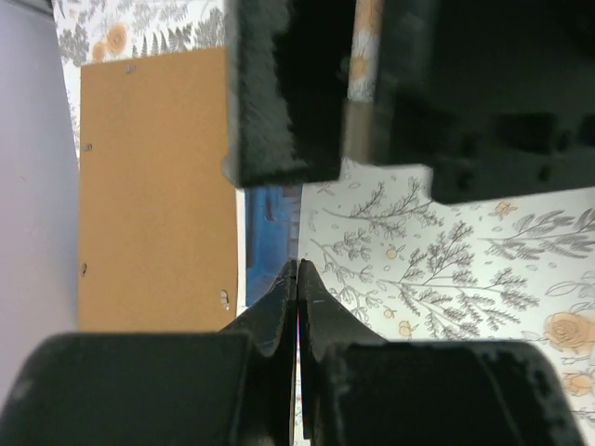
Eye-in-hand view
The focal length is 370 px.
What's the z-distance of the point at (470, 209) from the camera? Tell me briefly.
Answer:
Looking through the camera, the point at (470, 209) is about 29.0cm away.
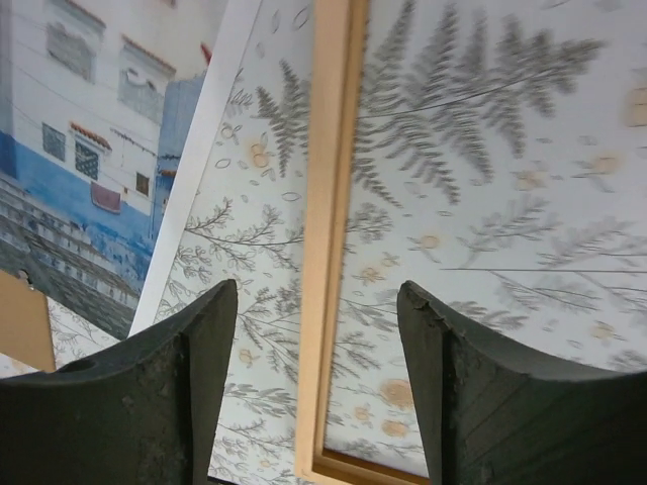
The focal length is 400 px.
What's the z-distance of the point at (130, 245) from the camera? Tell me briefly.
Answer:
Looking through the camera, the point at (130, 245) is about 28.4cm away.
